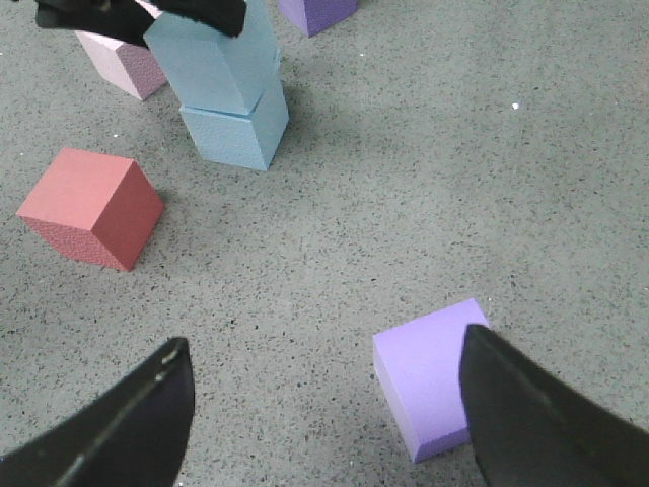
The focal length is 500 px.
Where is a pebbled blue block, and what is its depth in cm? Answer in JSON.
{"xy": [217, 71], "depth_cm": 33.1}
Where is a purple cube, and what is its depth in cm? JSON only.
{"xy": [418, 354], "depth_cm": 26.4}
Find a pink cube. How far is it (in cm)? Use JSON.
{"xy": [93, 205], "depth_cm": 33.9}
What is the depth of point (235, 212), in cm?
39.8
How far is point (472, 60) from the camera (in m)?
0.462
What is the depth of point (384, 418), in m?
0.307
